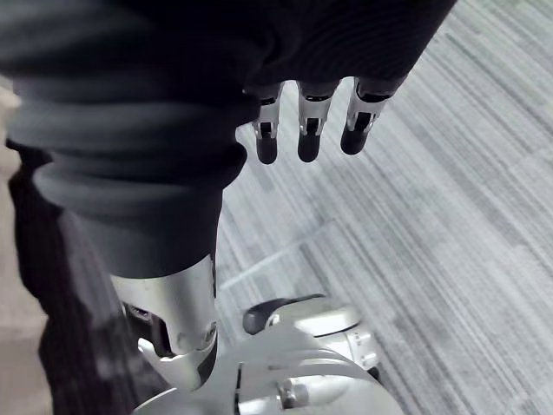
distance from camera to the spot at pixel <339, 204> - 24 inches
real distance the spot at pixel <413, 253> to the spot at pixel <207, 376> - 22 inches
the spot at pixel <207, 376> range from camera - 4 inches
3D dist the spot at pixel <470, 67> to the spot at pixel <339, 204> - 20 inches
